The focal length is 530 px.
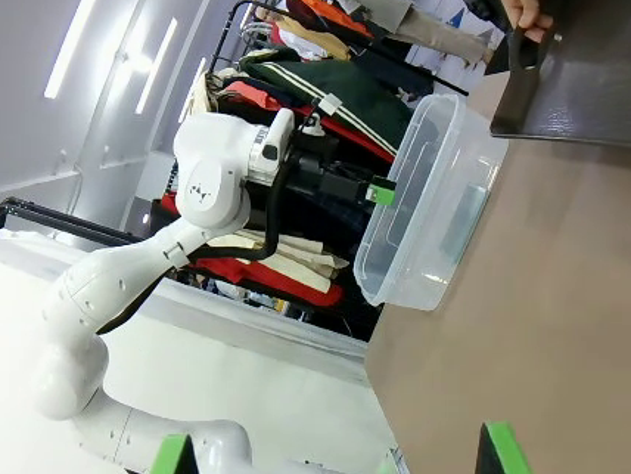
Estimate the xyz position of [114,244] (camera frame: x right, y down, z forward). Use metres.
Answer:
(-0.880, 0.020, 2.224)

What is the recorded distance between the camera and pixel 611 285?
1.423 ft

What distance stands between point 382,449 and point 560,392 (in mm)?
1785

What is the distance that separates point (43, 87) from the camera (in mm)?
2916

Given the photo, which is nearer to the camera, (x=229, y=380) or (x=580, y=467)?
(x=580, y=467)

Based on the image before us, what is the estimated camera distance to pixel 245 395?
199.9 cm

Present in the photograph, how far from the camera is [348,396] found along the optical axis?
2.040m

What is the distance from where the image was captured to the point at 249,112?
1.910 meters

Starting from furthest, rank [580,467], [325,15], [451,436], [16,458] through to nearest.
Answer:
[325,15] > [16,458] > [451,436] > [580,467]

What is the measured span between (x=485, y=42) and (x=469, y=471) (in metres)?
3.245

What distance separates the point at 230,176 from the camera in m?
0.734

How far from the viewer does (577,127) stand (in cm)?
53.2

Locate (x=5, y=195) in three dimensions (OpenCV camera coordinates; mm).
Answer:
(-1908, -292, 2904)

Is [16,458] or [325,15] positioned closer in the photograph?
[16,458]

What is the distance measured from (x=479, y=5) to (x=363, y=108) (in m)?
0.671

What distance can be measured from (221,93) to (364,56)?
1.641 m

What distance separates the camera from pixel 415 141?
87.3cm

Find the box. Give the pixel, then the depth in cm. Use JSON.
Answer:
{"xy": [431, 204], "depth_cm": 70.9}
